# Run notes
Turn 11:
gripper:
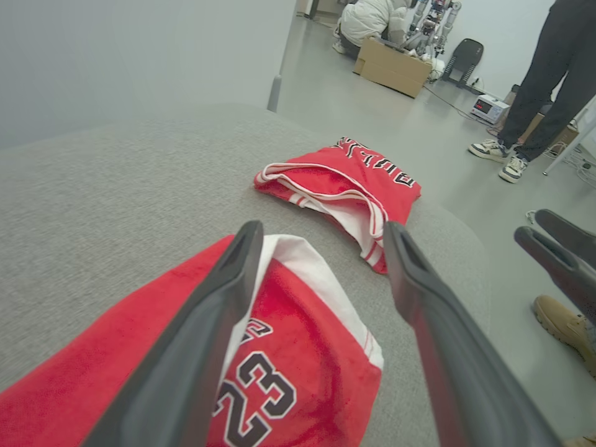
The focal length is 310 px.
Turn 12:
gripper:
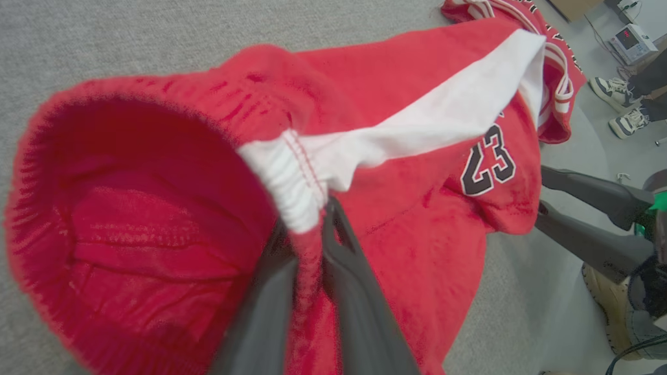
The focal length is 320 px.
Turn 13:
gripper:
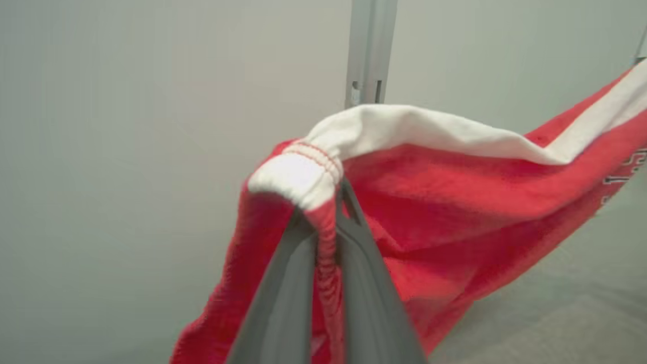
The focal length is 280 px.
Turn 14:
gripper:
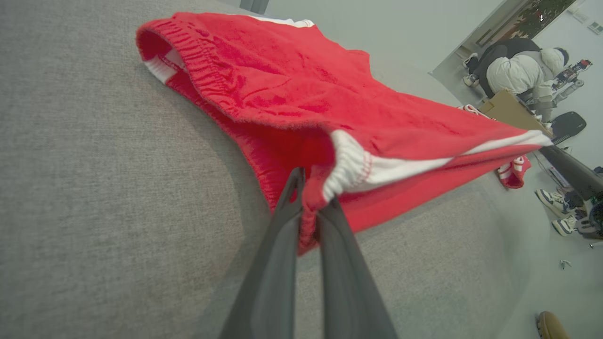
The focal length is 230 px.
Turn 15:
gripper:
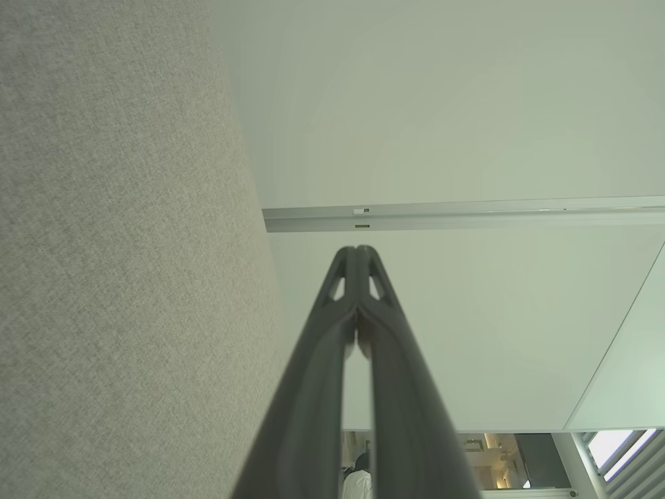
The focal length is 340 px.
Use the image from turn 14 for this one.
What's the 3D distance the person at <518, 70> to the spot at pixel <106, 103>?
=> 307 cm
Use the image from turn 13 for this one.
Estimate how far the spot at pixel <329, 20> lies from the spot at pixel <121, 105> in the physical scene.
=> 25 cm
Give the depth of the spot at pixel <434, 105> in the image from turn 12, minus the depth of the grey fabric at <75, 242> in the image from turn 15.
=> -3 cm
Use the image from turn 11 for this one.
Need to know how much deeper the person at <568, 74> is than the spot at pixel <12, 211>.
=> 120 cm
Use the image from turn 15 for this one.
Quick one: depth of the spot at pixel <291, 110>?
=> 66 cm
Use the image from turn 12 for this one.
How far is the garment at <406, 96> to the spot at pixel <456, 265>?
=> 8 cm
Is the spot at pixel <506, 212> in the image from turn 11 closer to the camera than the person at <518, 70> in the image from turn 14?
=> yep
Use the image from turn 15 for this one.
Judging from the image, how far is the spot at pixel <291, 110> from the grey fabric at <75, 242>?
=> 56 cm
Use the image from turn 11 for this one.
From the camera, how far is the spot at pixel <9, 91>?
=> 48 cm
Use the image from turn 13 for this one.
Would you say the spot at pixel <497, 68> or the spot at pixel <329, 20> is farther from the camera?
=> the spot at pixel <497, 68>
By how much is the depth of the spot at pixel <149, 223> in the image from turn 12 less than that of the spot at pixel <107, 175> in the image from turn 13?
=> 19 cm
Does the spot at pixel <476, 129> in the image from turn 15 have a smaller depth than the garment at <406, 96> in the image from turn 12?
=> nope
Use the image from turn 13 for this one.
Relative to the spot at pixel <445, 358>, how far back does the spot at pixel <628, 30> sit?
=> 38 cm
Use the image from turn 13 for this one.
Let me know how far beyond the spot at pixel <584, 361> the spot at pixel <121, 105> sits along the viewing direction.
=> 7 cm
